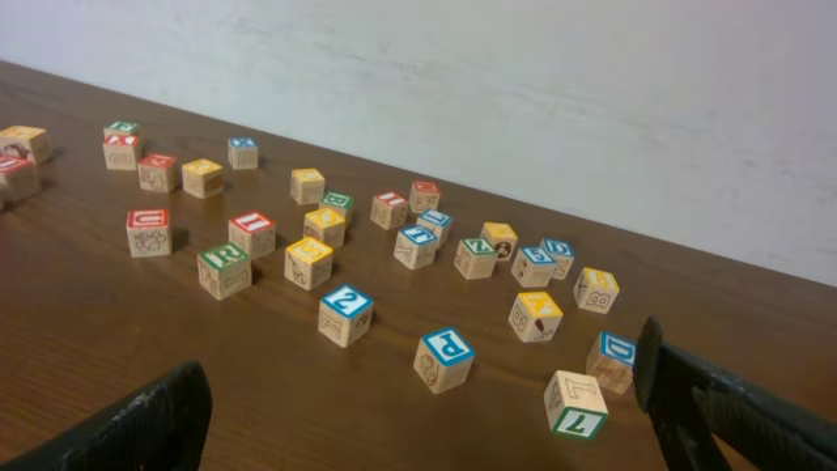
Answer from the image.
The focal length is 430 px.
[request] To move the plain-sided cube at (573, 401) toward the middle of the image, do I slide it right or left?
[reply] left
[request] Reading the picture as a north-up map, is the yellow-faced cube at (536, 315) further south than the plain-sided cube at (573, 401)?
[reply] no
